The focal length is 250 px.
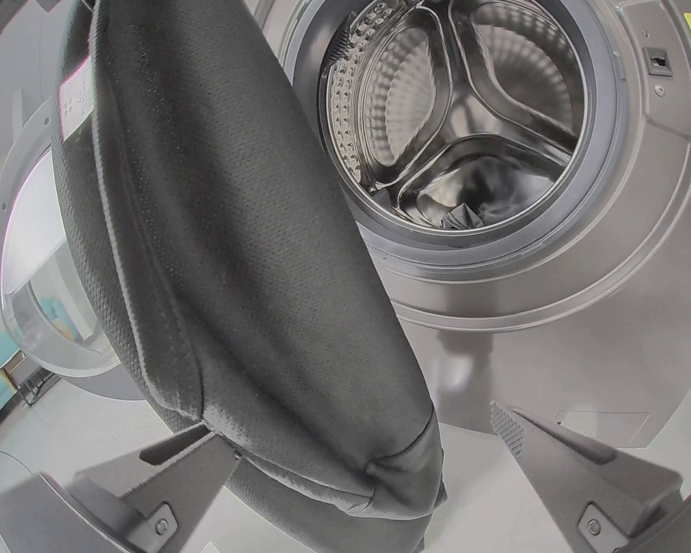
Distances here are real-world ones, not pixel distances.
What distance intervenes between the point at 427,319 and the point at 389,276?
6.8 cm

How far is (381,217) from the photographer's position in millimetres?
325

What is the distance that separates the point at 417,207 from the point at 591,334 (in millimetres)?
436

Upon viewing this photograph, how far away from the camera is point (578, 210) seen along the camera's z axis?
0.448ft

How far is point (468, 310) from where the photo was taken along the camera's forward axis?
0.243m

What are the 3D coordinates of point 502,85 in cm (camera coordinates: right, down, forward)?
(25.8, -33.4, 30.5)

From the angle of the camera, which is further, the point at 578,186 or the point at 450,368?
the point at 450,368

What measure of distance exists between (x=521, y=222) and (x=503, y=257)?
62 mm

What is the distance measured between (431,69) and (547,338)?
0.488 m

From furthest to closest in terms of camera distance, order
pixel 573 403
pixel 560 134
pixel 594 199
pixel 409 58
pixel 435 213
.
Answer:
pixel 435 213 → pixel 409 58 → pixel 560 134 → pixel 573 403 → pixel 594 199

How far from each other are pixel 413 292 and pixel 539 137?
1.217 ft

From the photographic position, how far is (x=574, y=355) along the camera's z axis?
0.178m

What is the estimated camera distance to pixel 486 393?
0.888 ft

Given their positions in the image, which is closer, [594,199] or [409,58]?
[594,199]

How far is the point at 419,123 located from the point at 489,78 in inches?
6.27

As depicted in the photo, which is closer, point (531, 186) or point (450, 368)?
point (450, 368)

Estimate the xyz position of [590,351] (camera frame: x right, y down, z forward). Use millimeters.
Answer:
(240, 74, 166)

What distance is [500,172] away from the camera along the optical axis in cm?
41.1

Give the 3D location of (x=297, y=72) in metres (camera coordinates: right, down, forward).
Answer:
(-0.057, -0.224, 0.224)

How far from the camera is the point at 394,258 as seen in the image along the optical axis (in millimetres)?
269

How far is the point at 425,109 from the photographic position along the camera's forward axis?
1.339 feet

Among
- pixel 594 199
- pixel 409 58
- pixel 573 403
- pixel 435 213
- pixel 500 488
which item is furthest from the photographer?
pixel 435 213

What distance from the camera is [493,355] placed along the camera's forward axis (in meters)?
0.240
